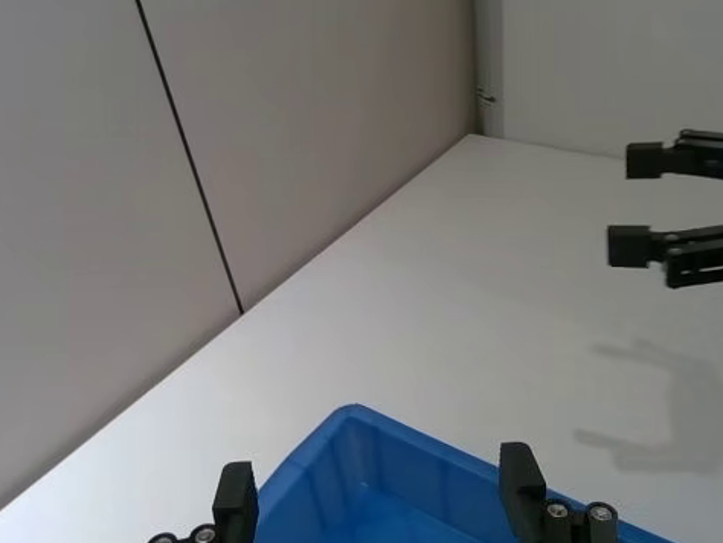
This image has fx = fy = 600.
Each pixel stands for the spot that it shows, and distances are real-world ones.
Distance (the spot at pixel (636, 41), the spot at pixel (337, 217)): 358 millimeters.
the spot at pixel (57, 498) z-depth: 419 millimeters.
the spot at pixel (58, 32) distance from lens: 370 millimeters.
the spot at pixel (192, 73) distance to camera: 455 millimeters.
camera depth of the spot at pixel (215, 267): 527 millimeters.
